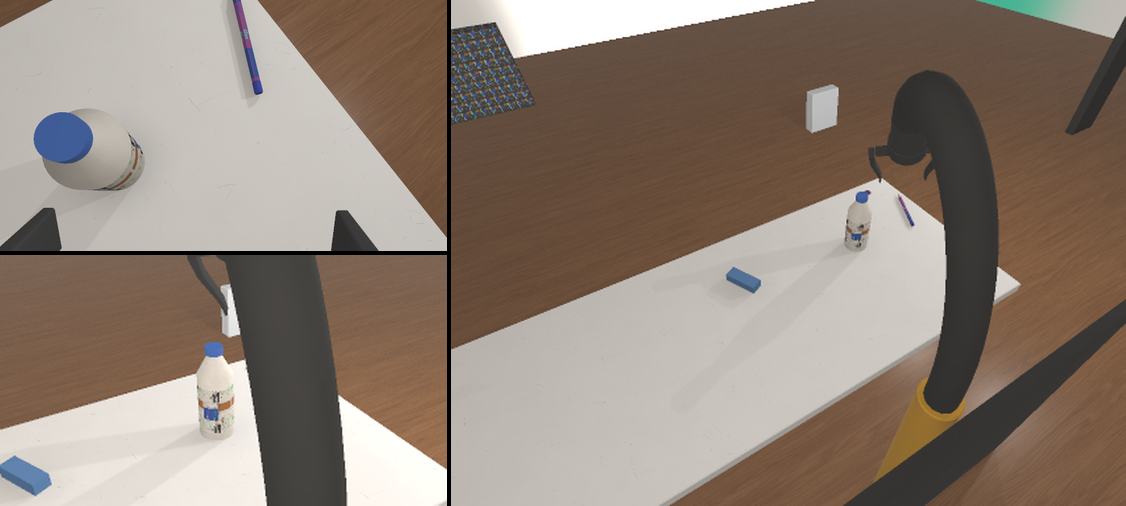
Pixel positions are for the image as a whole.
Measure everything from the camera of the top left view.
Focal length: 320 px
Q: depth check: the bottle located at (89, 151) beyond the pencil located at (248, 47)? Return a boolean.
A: False
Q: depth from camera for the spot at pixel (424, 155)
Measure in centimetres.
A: 114.5cm.
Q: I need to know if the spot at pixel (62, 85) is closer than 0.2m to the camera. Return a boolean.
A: False
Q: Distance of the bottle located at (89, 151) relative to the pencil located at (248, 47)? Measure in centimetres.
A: 24.4cm.
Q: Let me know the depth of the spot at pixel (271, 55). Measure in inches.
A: 15.8in.
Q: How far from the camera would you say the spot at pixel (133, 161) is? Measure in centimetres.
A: 27.1cm.
